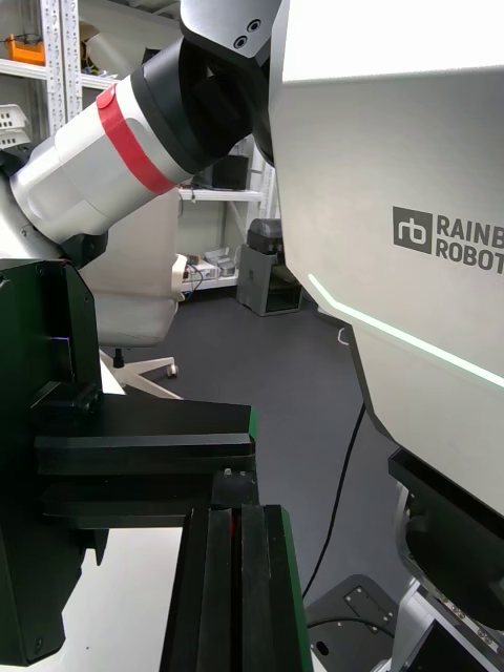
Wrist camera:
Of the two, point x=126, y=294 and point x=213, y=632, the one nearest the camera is point x=213, y=632.
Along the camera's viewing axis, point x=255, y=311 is 12.3 ft out.
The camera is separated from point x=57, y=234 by 1.2 ft.
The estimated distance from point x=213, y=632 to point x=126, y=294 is 6.5 ft.
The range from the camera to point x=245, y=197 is 12.2 ft.
